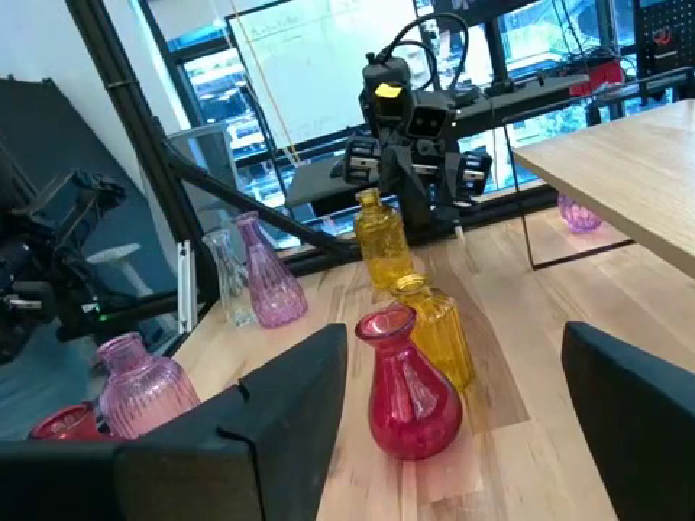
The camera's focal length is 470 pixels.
Which side of the frame, right or left, would you cut away to lose the red vase near (416, 410) while keeping the pink vase near (149, 392)?
Right.

The arm sets a ruler down so it separates the red vase near (416, 410) from the pink vase near (149, 392). Which side of the ruler is the red vase near (416, 410) on in the image, left or right?
Right.

